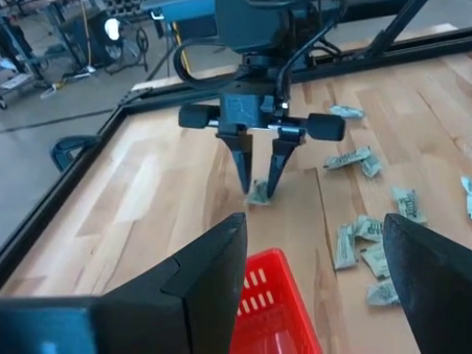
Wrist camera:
Q1. From the tips of the fingers, how far forward along the approach axis is the red latticed basket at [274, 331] in centimeters? Use a full sentence.
A1. The forward offset of the red latticed basket from the gripper's fingertips along the tool axis is 11.1 cm.

Q2. Find the left/right offset of the red latticed basket relative to the tips of the gripper. Measure in centimeters. Use a full sentence.
A2. I need to move sideways to line up with the red latticed basket, and the move is 1.9 cm to the left.

